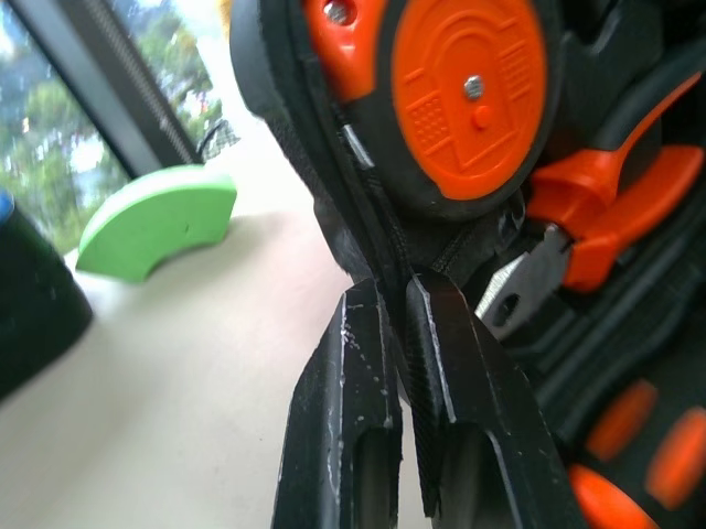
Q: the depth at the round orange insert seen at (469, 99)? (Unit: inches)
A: It's roughly 3.4 inches from the lens.
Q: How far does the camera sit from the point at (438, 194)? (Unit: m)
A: It's 0.089 metres away.
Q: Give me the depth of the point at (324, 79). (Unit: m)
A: I'd estimate 0.075 metres.
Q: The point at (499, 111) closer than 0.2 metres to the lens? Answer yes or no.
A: yes
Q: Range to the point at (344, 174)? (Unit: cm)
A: Roughly 8.0 centimetres from the viewpoint.
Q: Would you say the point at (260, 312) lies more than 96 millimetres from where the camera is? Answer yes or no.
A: yes
